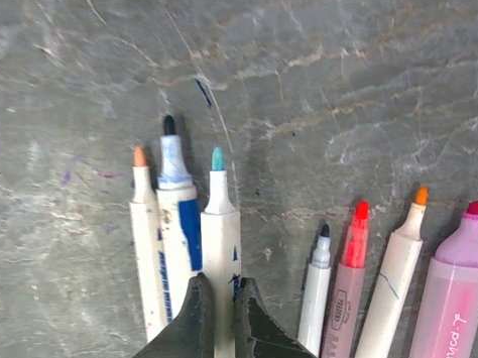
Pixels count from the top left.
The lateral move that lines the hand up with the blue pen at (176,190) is 19 mm left.
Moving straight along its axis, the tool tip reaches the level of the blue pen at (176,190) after 34 mm.
